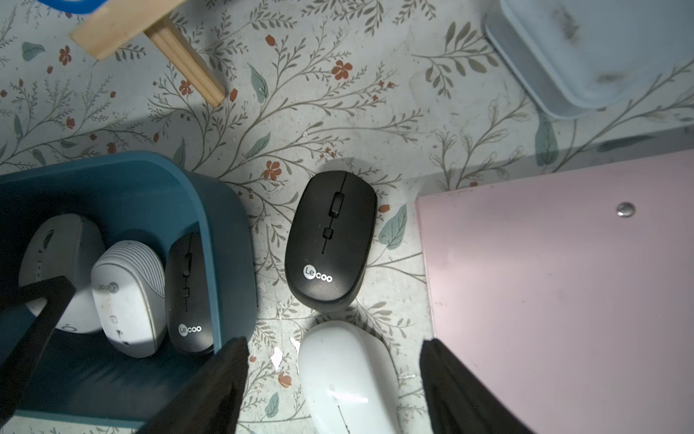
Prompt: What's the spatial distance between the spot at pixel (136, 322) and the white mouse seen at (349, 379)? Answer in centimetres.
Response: 18.2 centimetres

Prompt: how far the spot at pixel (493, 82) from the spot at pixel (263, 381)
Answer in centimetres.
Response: 28.4 centimetres

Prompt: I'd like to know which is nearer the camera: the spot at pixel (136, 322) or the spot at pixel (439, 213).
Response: the spot at pixel (439, 213)

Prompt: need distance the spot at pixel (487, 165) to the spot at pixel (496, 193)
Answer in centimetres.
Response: 2.7 centimetres

